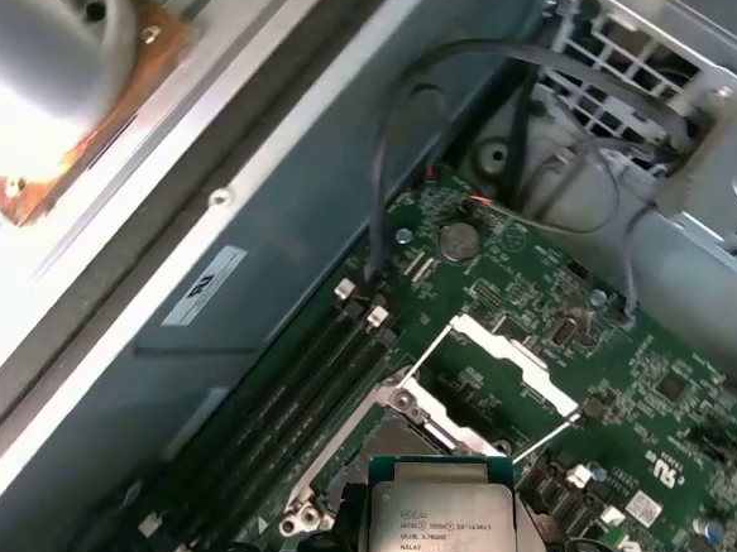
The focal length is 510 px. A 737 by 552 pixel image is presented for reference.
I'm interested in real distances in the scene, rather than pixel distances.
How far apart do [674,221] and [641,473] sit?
0.127 meters

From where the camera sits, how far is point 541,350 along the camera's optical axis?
0.244 metres

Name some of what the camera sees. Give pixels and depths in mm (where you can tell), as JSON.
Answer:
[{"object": "thin locking lever", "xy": [545, 435]}, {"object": "cpu cover", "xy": [507, 349], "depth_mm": 243}]

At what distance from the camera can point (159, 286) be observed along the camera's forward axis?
11.1cm

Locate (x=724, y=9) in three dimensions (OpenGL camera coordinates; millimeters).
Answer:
(129, 97, -176)

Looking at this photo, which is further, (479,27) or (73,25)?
(73,25)

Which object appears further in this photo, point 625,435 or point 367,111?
point 625,435

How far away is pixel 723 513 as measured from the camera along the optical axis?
22.6 centimetres

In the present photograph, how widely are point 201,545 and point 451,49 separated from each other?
0.795 feet

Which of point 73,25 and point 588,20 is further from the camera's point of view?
point 73,25

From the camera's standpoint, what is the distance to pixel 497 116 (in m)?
0.281

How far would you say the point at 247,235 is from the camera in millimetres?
152

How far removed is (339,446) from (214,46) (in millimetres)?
245

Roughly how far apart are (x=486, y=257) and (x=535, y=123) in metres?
0.087

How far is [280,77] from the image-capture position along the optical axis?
0.113m

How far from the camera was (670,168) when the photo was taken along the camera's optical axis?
0.192 metres

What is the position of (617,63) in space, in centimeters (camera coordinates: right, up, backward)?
(10.7, 9.1, -21.0)

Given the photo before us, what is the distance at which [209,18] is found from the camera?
1.012ft
